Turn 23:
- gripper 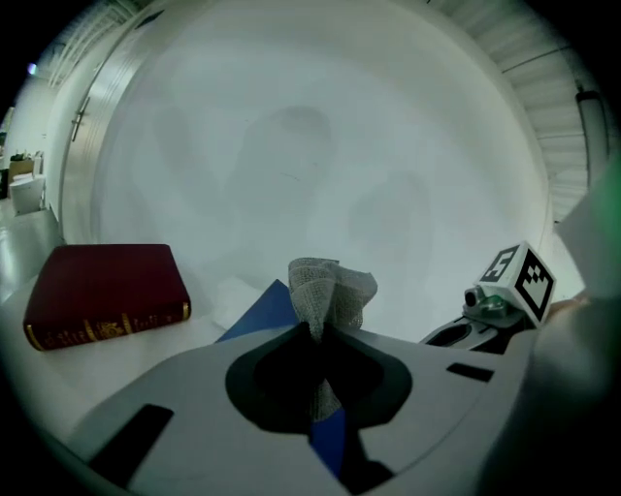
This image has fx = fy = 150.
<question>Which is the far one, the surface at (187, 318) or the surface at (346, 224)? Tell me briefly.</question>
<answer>The surface at (346, 224) is more distant.</answer>
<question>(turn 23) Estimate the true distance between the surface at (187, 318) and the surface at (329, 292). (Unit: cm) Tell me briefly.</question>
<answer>It comes to 20.7 centimetres.</answer>
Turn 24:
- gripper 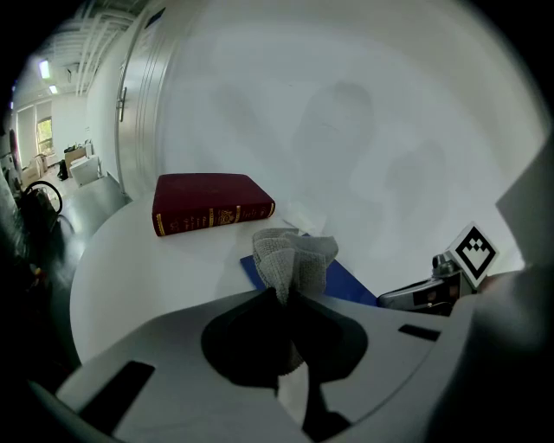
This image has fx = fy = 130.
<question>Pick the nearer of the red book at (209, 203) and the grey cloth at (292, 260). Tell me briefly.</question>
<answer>The grey cloth is nearer.</answer>
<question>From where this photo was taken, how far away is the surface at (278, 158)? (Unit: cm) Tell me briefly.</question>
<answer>41.7 centimetres.</answer>
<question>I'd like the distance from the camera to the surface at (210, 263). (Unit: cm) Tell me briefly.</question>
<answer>Close to 16.6 centimetres.</answer>
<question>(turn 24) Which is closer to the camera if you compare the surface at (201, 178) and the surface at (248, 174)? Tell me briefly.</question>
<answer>The surface at (201, 178).</answer>
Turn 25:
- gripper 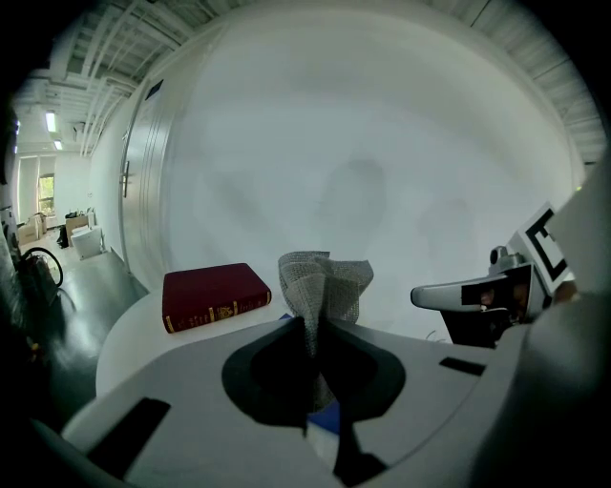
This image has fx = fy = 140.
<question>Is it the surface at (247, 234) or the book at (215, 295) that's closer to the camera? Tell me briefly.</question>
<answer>The book at (215, 295).</answer>
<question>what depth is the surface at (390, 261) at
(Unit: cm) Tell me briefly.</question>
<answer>Roughly 43.3 centimetres.</answer>
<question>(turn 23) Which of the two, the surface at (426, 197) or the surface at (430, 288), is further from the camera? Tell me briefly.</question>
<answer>That would be the surface at (430, 288).</answer>
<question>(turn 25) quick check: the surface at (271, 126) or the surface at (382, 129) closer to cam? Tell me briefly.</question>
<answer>The surface at (382, 129) is the nearer one.</answer>
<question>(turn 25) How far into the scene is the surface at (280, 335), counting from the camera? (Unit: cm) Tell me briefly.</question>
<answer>7.6 centimetres.</answer>
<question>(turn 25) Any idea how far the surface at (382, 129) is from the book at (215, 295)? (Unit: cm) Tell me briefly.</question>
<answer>Around 63.0 centimetres, point to point.</answer>
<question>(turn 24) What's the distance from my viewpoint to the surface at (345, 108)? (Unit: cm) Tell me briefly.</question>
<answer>28.5 centimetres from the camera.</answer>
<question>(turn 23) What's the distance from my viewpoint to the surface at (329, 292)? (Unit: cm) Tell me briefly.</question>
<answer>10.6 centimetres from the camera.</answer>
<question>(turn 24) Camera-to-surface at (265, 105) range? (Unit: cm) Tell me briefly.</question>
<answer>About 34.4 centimetres from the camera.</answer>
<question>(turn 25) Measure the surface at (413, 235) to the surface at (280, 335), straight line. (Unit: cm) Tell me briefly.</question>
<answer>Looks like 48.7 centimetres.</answer>
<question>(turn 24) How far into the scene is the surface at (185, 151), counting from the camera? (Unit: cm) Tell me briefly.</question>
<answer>Around 50.5 centimetres.</answer>
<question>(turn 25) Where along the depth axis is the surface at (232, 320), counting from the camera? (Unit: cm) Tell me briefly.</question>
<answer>I'd say 25.3 centimetres.</answer>
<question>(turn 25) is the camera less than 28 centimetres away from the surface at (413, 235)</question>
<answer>no</answer>
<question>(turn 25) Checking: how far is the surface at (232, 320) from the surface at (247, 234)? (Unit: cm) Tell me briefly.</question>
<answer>It comes to 33.6 centimetres.</answer>
